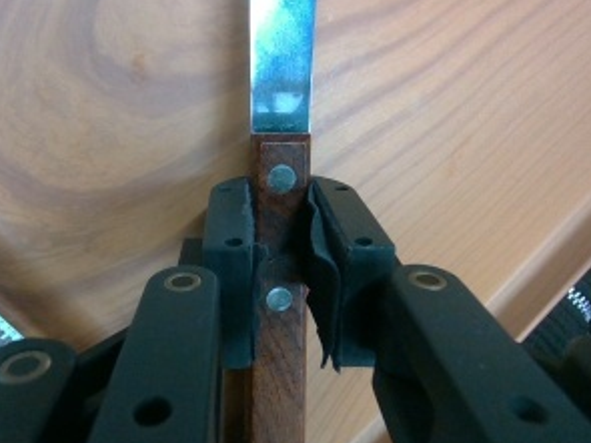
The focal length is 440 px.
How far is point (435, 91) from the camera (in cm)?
12.9
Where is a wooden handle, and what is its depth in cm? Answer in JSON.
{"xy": [279, 293], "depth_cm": 9.7}
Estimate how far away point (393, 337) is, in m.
0.074
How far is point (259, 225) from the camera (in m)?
0.096
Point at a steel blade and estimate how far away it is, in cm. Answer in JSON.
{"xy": [281, 61], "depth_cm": 9.2}
